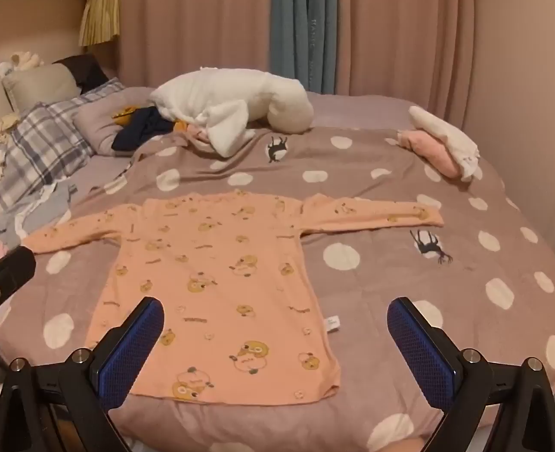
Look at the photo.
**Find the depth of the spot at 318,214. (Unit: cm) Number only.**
55.7

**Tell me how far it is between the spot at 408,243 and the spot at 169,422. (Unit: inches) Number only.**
19.7

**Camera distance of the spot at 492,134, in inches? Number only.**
43.0

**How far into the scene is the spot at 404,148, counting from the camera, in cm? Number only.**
74.8

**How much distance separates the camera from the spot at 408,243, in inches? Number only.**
18.9

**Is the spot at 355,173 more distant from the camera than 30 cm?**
Yes

